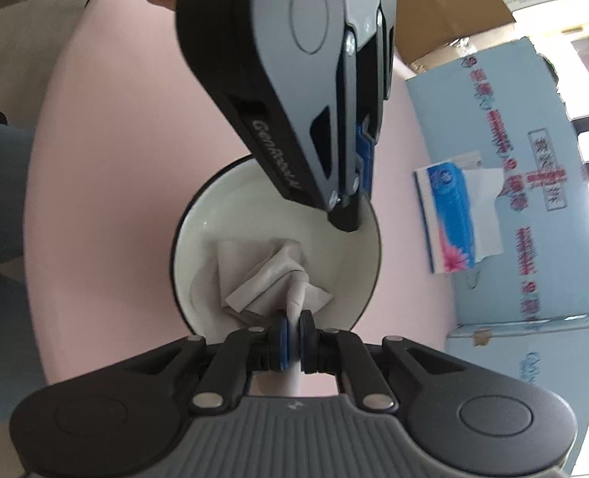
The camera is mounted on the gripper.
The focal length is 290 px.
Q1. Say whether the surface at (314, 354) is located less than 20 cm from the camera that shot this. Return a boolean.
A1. True

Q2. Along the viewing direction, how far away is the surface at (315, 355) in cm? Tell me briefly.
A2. About 9.7 cm from the camera.

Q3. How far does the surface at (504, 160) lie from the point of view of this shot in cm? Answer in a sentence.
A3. I'd estimate 37.7 cm.

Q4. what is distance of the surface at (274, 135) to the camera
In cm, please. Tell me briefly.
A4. Estimated at 6.2 cm.

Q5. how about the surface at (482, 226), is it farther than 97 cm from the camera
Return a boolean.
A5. False

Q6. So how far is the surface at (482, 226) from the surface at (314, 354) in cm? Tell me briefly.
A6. Close to 42.3 cm.

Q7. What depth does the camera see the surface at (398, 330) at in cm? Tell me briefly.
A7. Roughly 31.2 cm.

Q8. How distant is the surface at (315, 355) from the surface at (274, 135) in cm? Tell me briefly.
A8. Looks like 7.5 cm.

